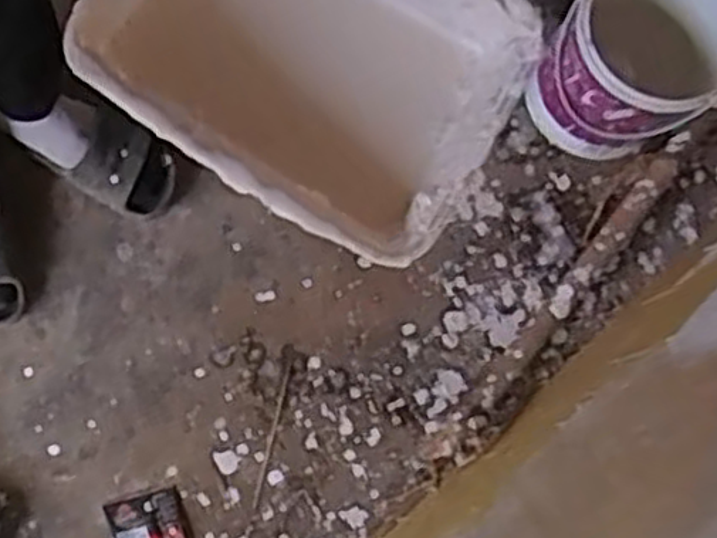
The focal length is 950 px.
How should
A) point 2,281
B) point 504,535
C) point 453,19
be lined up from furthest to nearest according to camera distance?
point 2,281, point 504,535, point 453,19

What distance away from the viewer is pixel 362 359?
3.755 ft

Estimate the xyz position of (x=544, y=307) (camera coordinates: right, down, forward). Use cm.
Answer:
(20.9, 4.5, 117.4)

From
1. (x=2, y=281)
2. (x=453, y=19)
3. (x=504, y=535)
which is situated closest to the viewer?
(x=453, y=19)

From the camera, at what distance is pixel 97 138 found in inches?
42.42

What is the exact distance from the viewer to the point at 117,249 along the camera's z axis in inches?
44.00

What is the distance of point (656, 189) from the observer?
1200 millimetres

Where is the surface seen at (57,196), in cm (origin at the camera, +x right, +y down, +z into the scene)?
(-36.7, -8.9, 112.2)

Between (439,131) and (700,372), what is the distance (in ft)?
1.533

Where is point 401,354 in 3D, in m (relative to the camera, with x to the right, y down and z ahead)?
(0.045, 0.101, 1.154)

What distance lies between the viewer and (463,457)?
110.7cm

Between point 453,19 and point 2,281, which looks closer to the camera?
point 453,19

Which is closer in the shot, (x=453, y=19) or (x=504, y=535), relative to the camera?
(x=453, y=19)

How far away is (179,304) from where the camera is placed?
1.117 m

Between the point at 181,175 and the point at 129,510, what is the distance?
407mm

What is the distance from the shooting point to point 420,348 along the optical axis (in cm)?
115.8

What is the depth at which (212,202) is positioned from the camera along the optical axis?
3.795 ft

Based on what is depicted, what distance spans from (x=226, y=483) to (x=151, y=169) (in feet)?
1.235

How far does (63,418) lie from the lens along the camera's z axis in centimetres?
106.9

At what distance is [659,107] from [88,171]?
0.626 meters

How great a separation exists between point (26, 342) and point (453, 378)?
0.503 meters

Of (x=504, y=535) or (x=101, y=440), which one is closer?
(x=504, y=535)

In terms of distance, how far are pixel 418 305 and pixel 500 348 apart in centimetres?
10.5
